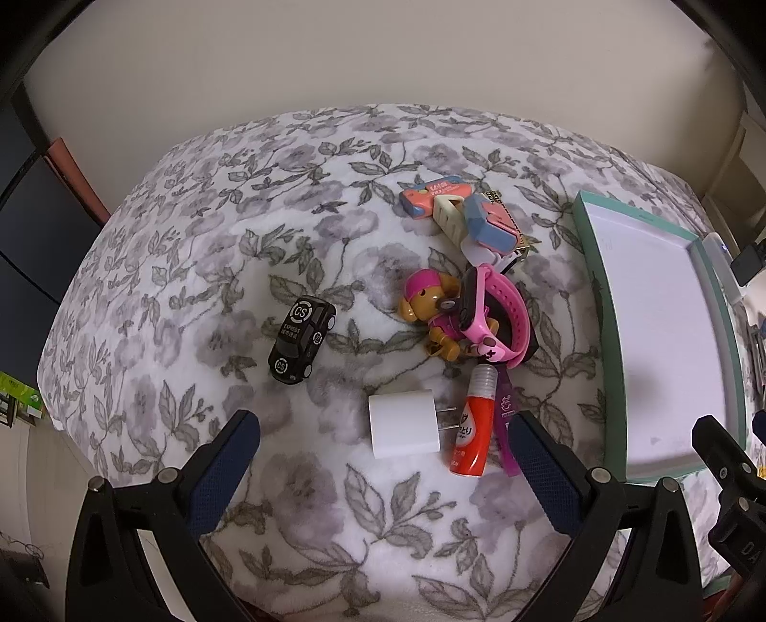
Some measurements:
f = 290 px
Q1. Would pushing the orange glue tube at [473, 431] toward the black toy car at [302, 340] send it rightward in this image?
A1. No

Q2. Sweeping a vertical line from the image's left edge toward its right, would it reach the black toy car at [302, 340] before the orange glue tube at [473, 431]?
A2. Yes

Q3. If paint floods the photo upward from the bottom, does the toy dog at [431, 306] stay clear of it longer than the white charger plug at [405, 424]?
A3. Yes

